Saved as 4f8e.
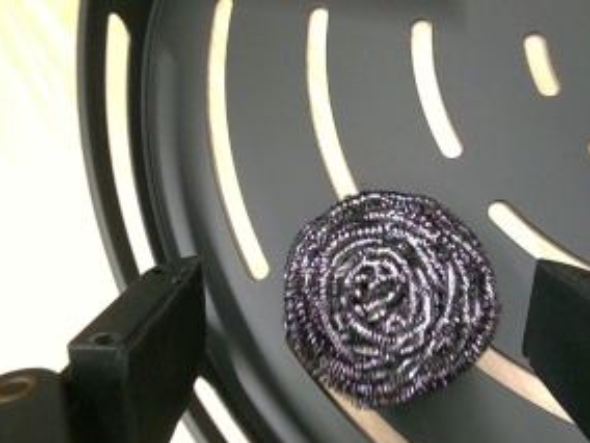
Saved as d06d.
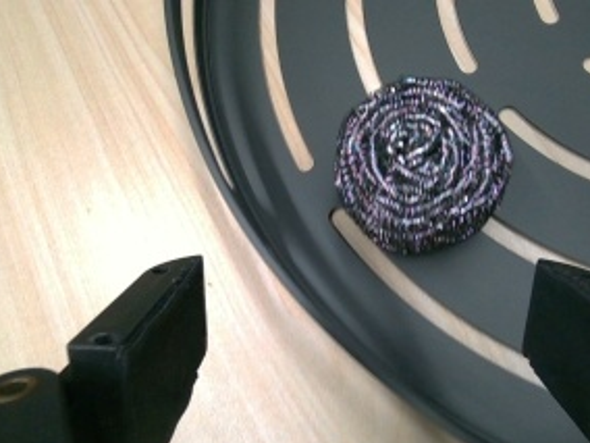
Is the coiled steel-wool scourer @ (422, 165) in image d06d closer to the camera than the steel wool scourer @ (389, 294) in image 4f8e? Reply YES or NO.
NO
